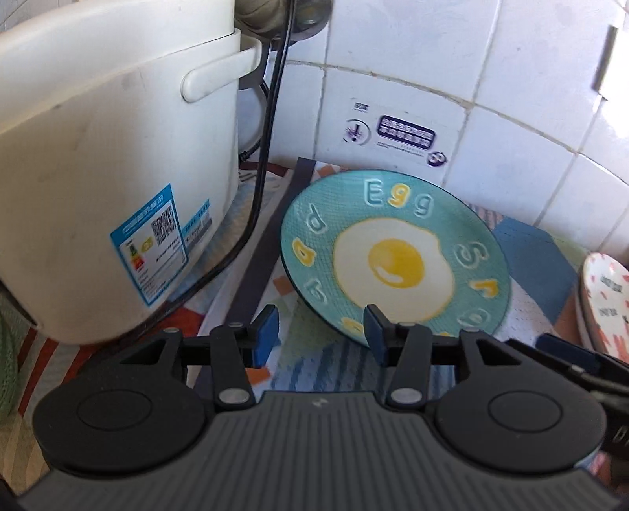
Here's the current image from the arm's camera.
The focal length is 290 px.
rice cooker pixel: (114, 165)
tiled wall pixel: (511, 98)
